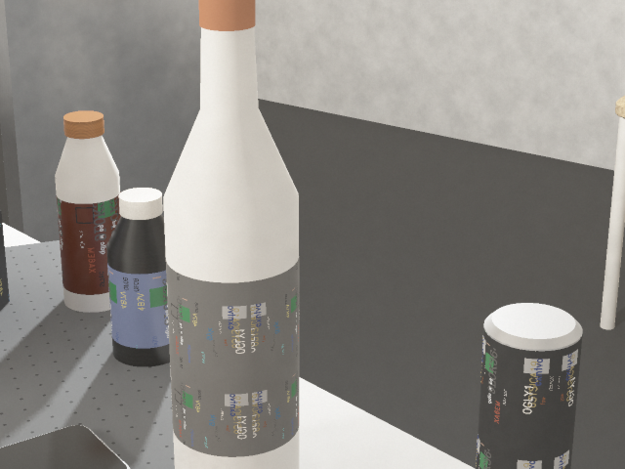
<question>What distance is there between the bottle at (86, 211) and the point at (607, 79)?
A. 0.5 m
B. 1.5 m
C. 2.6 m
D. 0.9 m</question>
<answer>C</answer>
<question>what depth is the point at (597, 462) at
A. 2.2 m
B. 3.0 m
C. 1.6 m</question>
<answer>A</answer>
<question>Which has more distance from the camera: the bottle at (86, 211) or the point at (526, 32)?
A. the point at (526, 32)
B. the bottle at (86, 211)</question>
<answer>A</answer>
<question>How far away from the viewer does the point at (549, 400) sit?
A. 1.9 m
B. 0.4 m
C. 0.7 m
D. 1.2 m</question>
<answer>C</answer>
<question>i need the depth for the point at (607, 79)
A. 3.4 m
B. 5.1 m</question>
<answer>A</answer>
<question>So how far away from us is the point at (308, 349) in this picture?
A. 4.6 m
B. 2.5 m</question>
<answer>B</answer>
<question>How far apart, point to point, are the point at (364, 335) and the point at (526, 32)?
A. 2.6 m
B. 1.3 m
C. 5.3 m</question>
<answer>B</answer>
